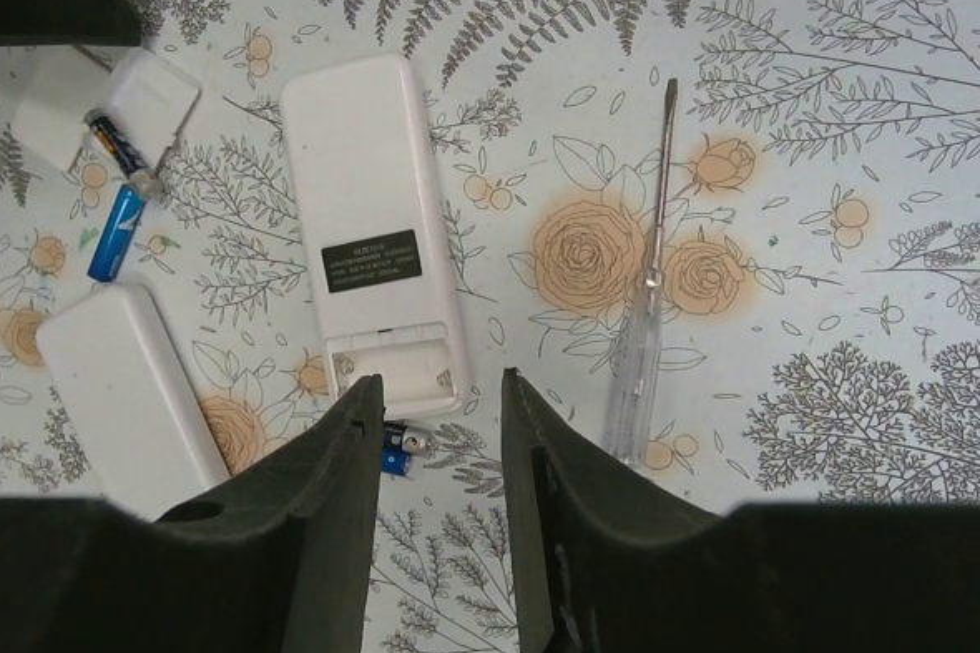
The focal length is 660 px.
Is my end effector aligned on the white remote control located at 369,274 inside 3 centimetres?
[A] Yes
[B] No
[B]
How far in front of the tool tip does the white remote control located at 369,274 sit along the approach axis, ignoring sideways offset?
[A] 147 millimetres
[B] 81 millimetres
[B]
